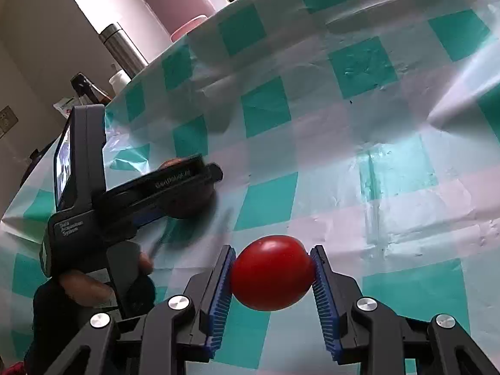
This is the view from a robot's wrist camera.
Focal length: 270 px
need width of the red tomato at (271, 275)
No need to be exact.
Approximately 3 centimeters.
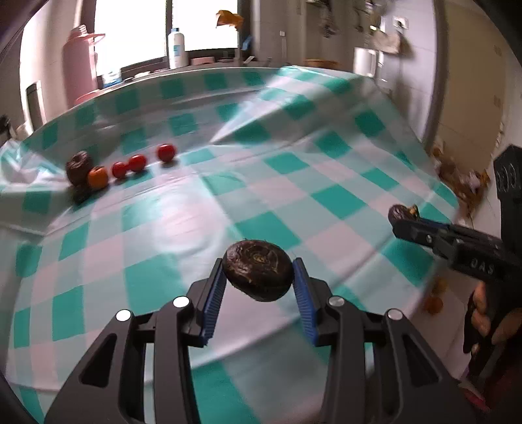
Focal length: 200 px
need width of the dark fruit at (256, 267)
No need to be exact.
Approximately 4 centimeters.
